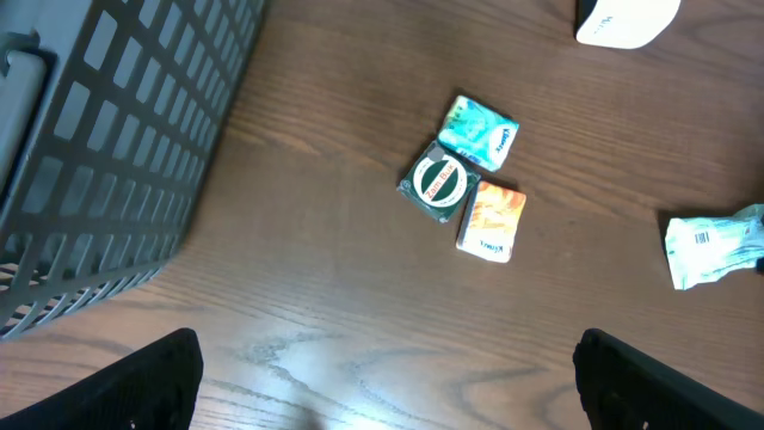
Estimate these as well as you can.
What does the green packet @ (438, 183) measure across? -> approximately 0.063 m
